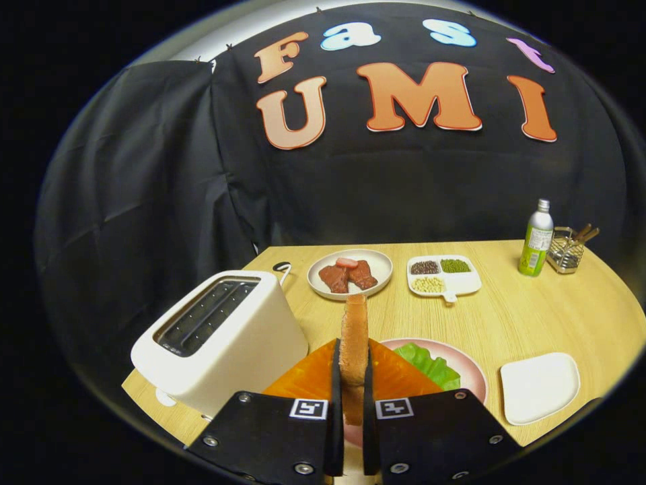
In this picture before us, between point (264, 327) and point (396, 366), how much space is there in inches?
6.05

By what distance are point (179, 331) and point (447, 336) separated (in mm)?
388

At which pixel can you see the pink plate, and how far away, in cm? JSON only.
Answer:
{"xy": [471, 373], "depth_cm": 18.5}

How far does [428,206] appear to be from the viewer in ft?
2.224

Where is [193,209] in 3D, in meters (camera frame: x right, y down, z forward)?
(-0.557, -0.162, 0.816)

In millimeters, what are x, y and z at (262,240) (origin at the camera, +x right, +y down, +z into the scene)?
(-304, -15, 1068)

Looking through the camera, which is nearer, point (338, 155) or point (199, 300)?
point (199, 300)

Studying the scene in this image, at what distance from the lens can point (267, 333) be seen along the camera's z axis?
21.1cm

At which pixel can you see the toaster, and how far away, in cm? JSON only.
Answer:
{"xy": [223, 336], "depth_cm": 16.3}

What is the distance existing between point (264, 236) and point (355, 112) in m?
0.753

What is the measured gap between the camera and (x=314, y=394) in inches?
2.94

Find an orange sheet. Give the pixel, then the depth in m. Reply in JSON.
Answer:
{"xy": [313, 378], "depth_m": 0.089}

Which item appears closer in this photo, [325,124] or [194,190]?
[325,124]

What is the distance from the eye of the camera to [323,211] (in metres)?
0.876

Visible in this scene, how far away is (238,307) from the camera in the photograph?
205 millimetres

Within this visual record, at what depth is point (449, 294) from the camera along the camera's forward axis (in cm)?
37.7

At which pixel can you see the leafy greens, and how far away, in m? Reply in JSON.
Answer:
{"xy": [428, 363], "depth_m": 0.223}

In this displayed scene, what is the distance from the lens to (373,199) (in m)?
0.757

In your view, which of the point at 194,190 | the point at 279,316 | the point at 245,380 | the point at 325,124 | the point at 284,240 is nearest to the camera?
the point at 245,380

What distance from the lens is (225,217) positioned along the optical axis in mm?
945

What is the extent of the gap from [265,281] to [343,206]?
24.89 inches
